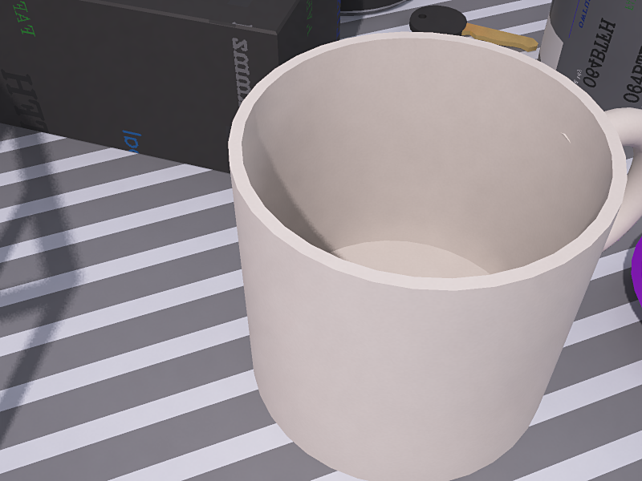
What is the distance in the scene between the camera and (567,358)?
9.08 inches

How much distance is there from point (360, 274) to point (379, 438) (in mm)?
60

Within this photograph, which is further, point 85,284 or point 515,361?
point 85,284

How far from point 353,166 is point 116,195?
98 mm

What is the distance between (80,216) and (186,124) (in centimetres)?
5.0

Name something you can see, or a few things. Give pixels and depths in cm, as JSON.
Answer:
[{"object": "key", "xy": [460, 26], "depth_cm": 35.1}]

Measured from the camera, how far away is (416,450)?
188 millimetres

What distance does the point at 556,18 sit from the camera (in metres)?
0.298

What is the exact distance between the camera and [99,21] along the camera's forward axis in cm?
25.3

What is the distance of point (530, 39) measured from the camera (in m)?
0.345

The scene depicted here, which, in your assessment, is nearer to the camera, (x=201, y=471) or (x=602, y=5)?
(x=201, y=471)

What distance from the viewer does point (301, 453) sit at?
209 mm

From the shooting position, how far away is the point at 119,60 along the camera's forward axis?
0.263 meters

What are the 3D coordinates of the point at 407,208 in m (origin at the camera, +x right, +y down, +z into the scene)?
(0.028, -0.010, 0.247)

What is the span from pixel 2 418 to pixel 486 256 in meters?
0.154

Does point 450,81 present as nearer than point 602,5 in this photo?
Yes

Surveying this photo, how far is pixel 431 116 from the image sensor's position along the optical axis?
0.716ft

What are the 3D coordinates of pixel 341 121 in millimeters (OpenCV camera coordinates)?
(6, -34, 216)
